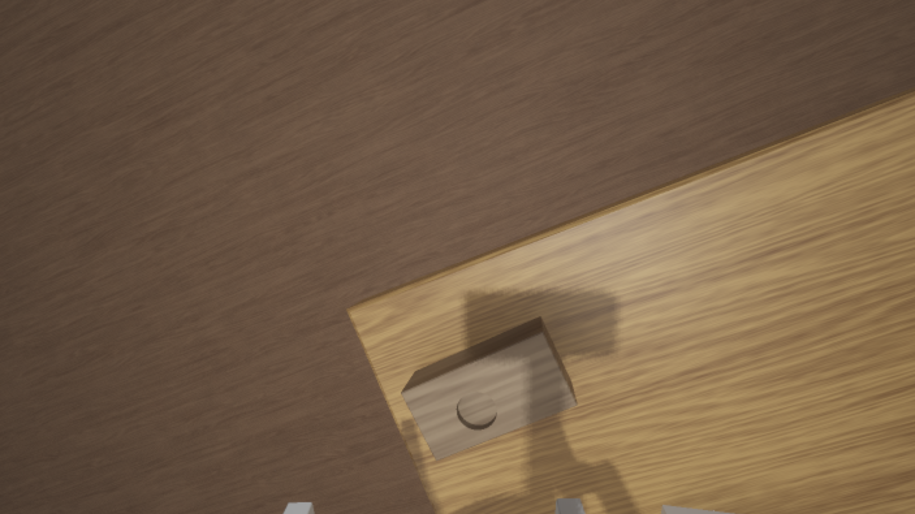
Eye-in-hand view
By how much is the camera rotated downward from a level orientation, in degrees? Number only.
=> 80
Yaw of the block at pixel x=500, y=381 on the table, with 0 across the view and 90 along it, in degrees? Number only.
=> 26
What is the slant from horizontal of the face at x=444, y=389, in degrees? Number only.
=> 0
